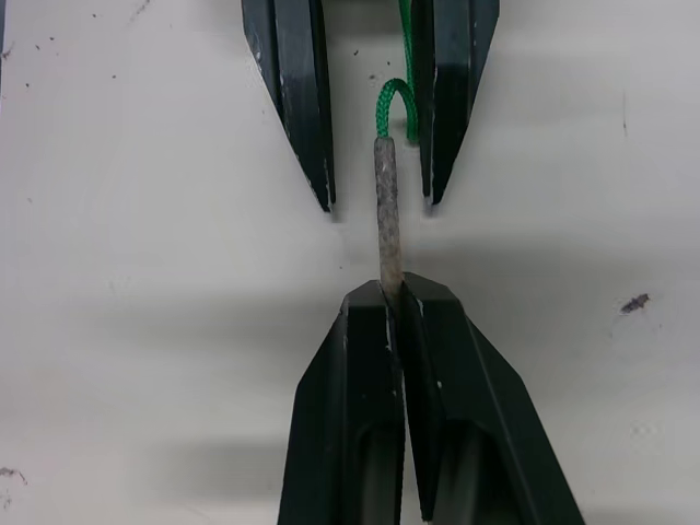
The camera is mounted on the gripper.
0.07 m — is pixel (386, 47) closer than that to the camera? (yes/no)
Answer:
No.
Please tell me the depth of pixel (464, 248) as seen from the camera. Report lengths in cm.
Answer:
10.4 cm.
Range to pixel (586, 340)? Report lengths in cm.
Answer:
10.2 cm.
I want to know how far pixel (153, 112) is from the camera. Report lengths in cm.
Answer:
11.3 cm.
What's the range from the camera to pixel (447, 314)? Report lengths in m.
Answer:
0.075 m.
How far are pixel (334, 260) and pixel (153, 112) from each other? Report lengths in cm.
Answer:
6.3 cm.
